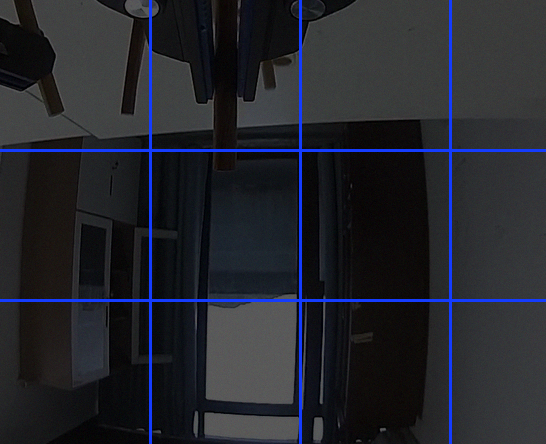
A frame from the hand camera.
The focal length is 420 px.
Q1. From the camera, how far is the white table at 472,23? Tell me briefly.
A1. Roughly 0.52 meters from the viewpoint.

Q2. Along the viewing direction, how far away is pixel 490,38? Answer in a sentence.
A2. It's 0.55 meters away.

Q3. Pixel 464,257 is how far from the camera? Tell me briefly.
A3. Roughly 1.67 meters from the viewpoint.

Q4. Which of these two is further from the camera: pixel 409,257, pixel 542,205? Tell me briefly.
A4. Pixel 409,257, by depth.

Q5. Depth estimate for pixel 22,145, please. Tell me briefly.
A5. Approximately 2.18 meters.

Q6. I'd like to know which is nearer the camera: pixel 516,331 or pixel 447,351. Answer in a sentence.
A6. It's pixel 516,331.

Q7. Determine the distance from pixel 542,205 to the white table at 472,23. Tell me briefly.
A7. Just about 0.73 meters.

